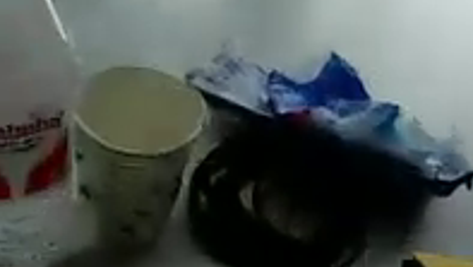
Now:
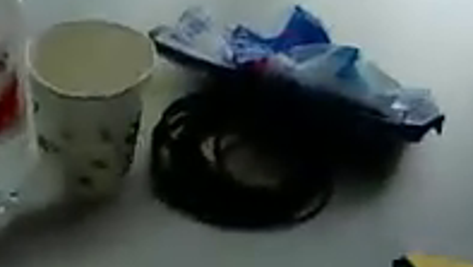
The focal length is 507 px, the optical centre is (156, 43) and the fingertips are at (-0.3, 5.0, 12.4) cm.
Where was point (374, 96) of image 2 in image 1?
[410, 151]
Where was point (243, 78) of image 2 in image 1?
[282, 127]
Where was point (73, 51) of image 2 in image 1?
[121, 103]
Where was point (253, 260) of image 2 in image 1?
out of view
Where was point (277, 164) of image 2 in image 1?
[313, 215]
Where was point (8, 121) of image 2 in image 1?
[56, 176]
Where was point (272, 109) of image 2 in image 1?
[311, 160]
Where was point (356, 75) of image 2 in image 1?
[394, 131]
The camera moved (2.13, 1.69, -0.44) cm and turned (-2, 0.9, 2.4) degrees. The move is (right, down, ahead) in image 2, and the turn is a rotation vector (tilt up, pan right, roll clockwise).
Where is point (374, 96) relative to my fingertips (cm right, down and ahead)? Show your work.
In image 1: (410, 151)
Lens distortion: too large to triangulate
Depth by eye ≈ 28.9 cm
Right of the camera ≈ 13.3 cm
Down from the camera ≈ 3.2 cm
From the fingertips = (right, down, depth) − fingertips = (13.3, 3.2, 28.9) − (-0.3, 5.0, 12.4) = (13.6, -1.8, 16.5) cm
Between the fingers? no
